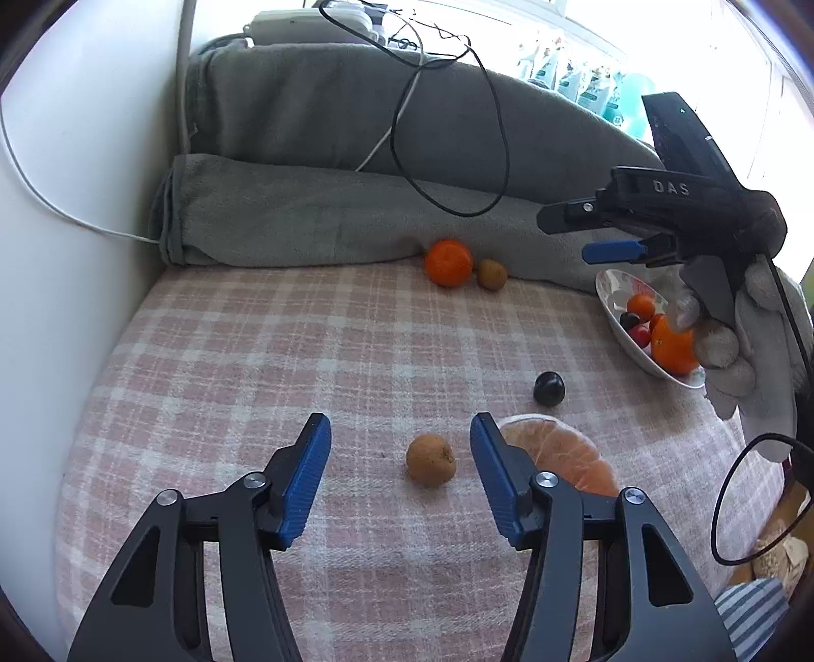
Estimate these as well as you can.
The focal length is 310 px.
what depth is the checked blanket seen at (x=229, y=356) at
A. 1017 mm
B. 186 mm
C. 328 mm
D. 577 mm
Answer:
B. 186 mm
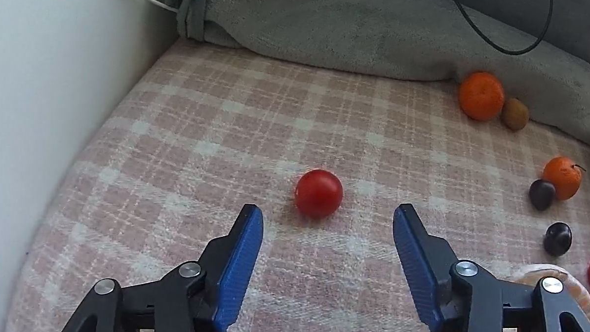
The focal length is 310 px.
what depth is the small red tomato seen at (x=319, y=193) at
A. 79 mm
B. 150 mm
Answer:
B. 150 mm
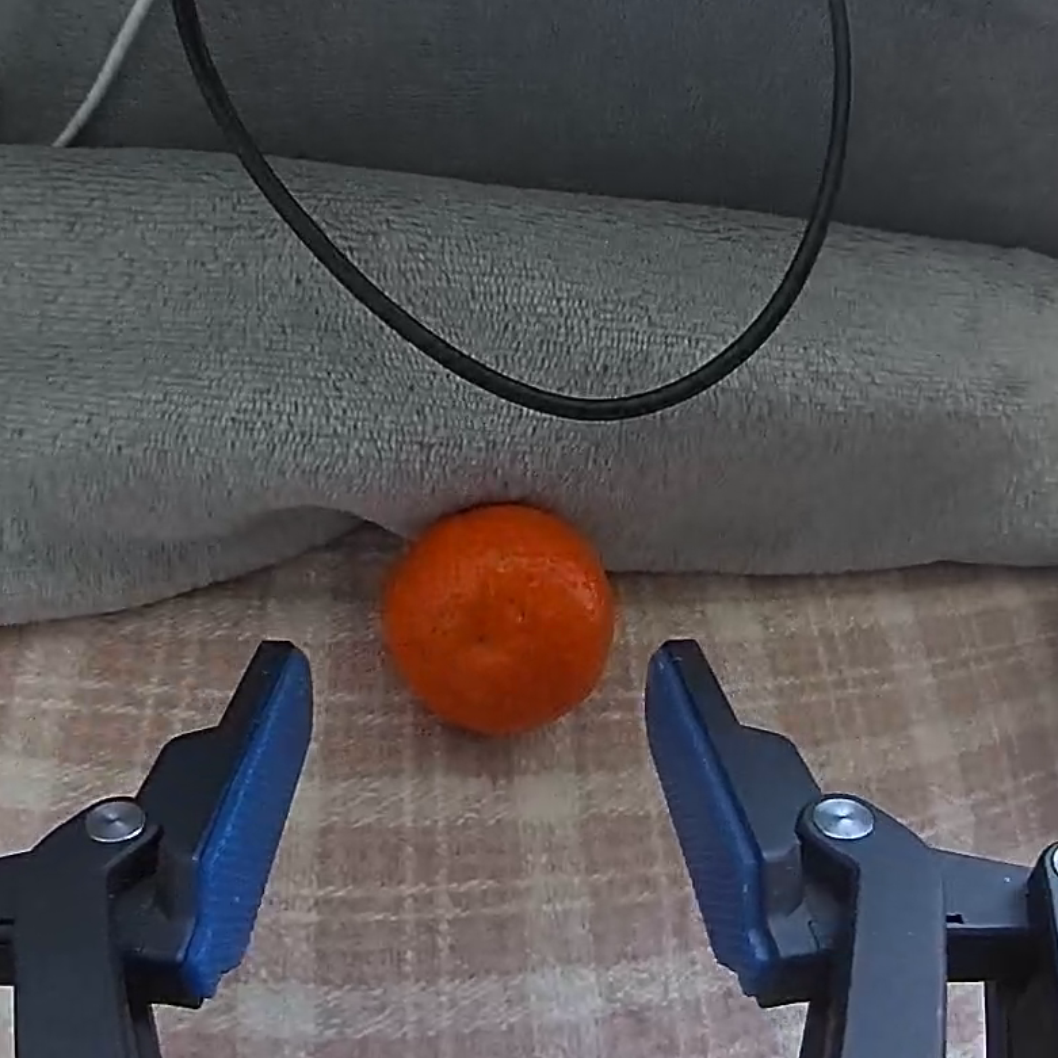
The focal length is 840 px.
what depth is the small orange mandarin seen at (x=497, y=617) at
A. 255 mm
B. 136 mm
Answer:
B. 136 mm
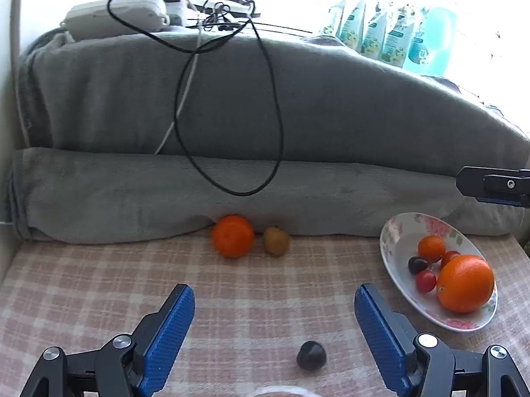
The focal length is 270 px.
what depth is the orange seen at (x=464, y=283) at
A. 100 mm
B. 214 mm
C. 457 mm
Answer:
B. 214 mm
